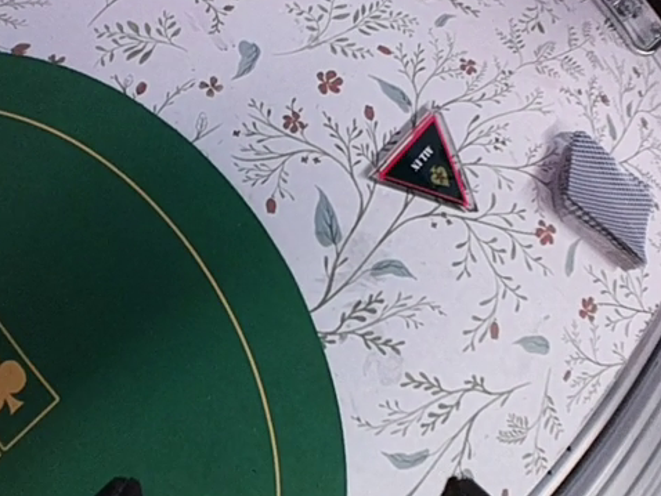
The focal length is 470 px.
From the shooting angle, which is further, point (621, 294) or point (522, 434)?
point (621, 294)

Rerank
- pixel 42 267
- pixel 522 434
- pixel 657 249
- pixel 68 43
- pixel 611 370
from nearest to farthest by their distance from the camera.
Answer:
1. pixel 42 267
2. pixel 68 43
3. pixel 522 434
4. pixel 611 370
5. pixel 657 249

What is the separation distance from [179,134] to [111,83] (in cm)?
5.1

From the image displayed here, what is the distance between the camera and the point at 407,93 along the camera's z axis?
27.8 centimetres

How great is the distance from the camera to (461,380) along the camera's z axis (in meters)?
0.255

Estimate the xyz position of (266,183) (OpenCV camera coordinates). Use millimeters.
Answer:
(-33, -34, 242)

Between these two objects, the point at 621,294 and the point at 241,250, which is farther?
the point at 621,294

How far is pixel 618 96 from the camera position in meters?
0.348

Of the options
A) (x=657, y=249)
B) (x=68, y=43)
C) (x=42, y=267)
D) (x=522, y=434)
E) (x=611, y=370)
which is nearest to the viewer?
(x=42, y=267)

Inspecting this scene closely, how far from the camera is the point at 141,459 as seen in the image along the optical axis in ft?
0.647

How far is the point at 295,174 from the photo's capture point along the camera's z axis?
0.247 meters

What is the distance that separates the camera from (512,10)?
0.326 meters

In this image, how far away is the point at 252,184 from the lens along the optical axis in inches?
9.43

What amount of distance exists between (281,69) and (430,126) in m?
0.093

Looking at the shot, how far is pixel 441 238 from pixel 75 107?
8.49 inches

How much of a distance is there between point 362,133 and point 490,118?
0.095 m

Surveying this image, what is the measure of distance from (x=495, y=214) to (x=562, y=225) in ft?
0.192

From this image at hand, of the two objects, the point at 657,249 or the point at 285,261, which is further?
the point at 657,249

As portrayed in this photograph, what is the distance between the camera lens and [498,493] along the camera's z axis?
9.84 inches

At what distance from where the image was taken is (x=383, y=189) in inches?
10.26

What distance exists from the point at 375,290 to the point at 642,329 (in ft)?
0.756

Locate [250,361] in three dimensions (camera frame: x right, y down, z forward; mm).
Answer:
(-38, 55, 222)

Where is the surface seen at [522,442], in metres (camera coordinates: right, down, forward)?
(0.121, 0.119, 0.260)
